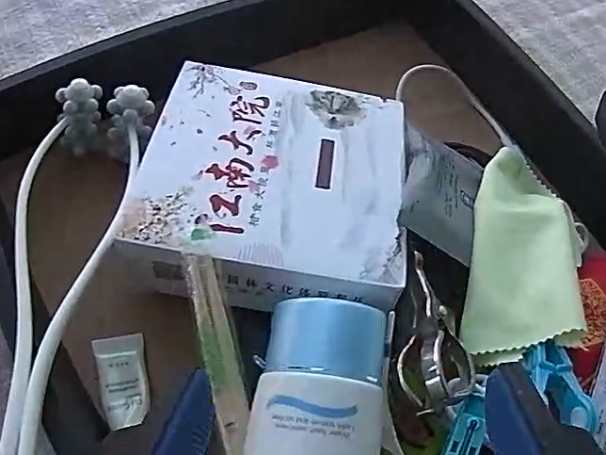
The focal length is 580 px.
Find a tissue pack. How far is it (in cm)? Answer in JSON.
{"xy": [272, 175], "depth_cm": 25.2}
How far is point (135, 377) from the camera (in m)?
0.234
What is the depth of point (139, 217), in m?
0.225
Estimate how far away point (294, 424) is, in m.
0.184
